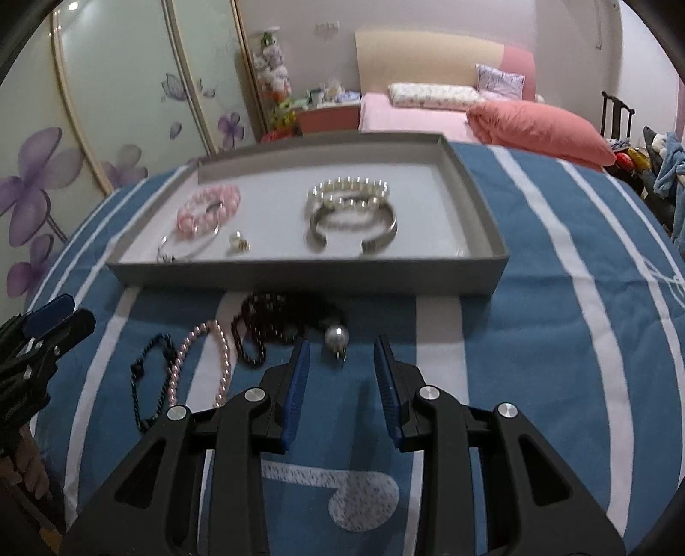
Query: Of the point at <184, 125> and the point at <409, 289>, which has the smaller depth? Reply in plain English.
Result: The point at <409, 289> is nearer the lens.
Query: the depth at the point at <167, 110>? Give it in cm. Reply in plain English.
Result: The camera is 93.5 centimeters from the point at <167, 110>.
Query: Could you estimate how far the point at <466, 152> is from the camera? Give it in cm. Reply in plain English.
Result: It's 29.1 centimeters away.
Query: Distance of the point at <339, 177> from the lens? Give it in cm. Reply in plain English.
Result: The camera is 26.4 centimeters from the point at <339, 177>.
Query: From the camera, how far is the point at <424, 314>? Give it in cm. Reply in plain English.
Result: Roughly 14.9 centimeters.
